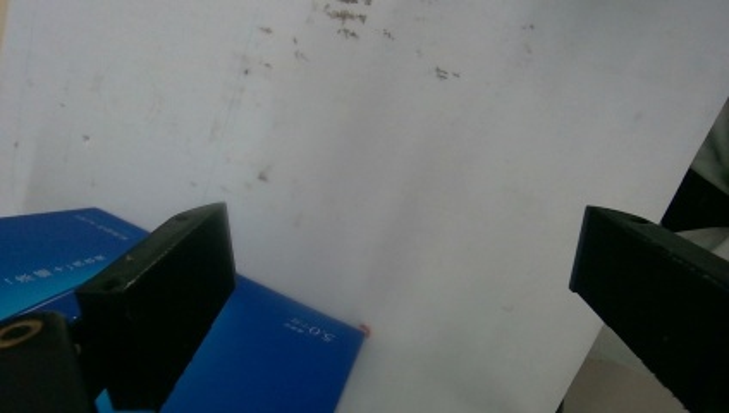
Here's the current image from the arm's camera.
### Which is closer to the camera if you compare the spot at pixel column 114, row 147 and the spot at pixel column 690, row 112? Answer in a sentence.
That would be the spot at pixel column 690, row 112.

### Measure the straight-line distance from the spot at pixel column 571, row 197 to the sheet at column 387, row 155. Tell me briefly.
About 12.3cm, straight-line.

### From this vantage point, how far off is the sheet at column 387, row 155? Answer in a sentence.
That's 25.7cm.

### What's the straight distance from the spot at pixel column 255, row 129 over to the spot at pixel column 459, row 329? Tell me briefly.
Straight line: 20.5cm.

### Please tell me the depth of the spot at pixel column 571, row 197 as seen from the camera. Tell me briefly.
Estimated at 24.0cm.

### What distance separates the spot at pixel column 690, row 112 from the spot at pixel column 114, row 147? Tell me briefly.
About 40.2cm, straight-line.

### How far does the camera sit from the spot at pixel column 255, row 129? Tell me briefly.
Estimated at 27.2cm.

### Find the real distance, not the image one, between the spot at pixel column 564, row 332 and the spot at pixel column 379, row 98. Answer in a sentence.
I get 20.3cm.

